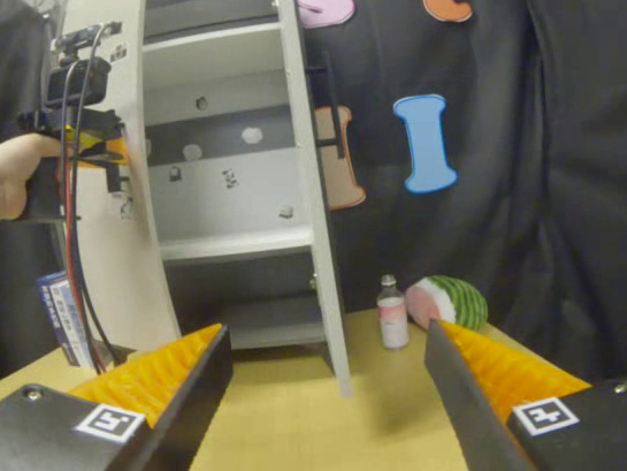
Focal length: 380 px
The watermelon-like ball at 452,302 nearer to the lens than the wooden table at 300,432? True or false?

False.

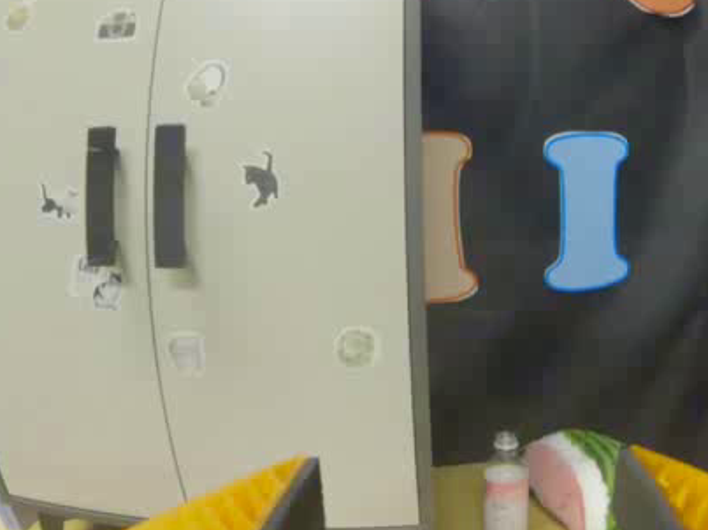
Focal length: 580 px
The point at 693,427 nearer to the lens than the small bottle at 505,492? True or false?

False.

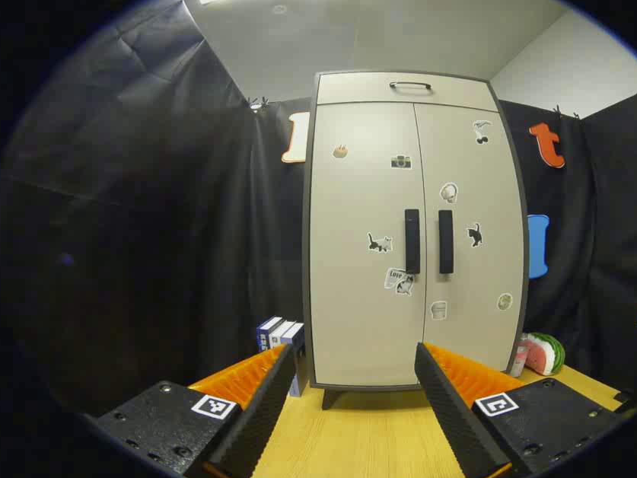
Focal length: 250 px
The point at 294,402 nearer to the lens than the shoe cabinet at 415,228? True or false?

False.

